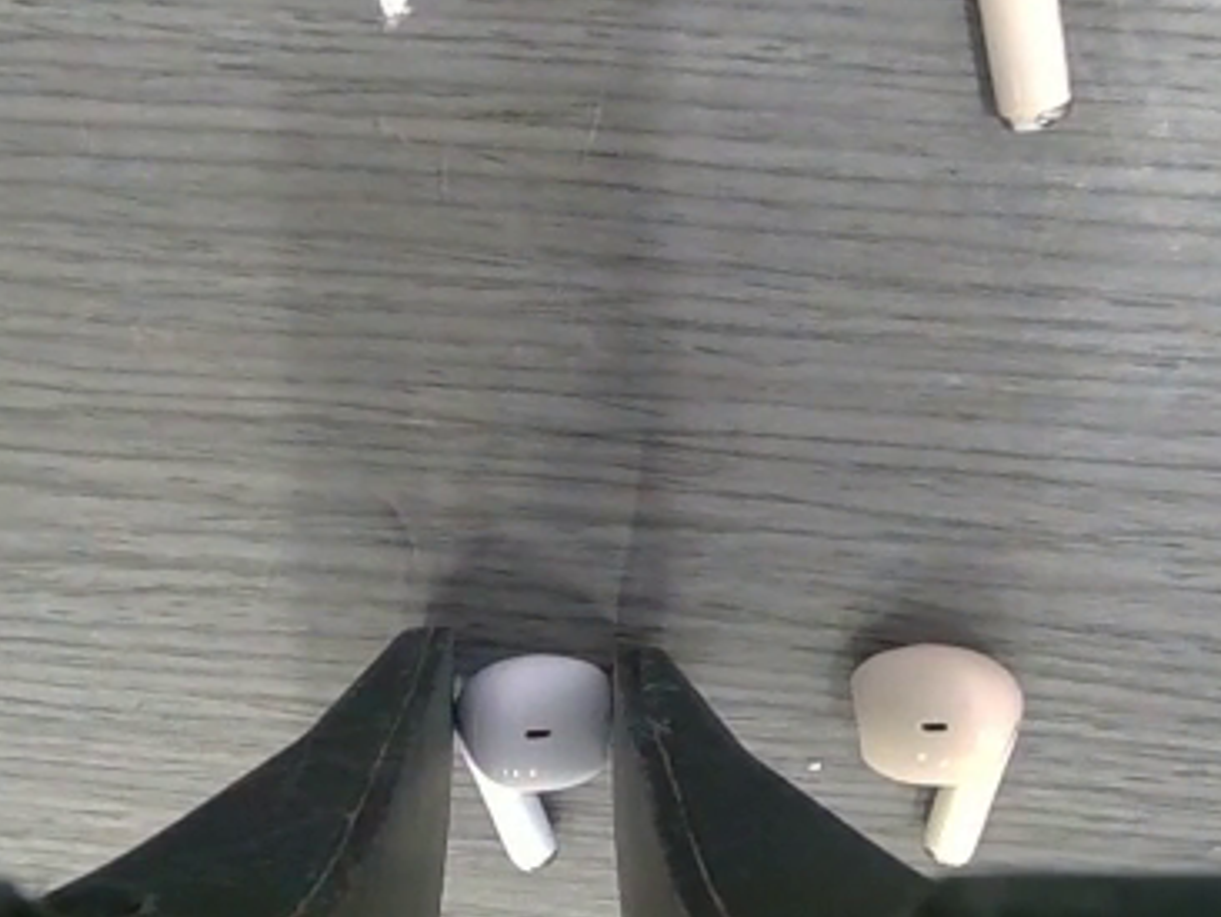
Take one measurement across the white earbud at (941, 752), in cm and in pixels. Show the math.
Physical size ≈ 1.6 cm
Opposite edges: (859, 725), (1001, 772)
Apparent size = sqrt((1001 - 859)^2 + (772 - 725)^2) = 150 px
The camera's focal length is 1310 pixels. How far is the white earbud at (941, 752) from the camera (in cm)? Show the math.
Depth = focal length * physical size / apparent size = 1310 * 1.6 / 150 = 14.0 cm
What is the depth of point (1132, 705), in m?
0.146
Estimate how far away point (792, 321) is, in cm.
12.8
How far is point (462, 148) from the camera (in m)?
0.123
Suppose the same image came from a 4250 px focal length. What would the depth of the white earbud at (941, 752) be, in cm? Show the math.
Depth = focal length * physical size / apparent size = 4250 * 1.6 / 150 = 45.3 cm
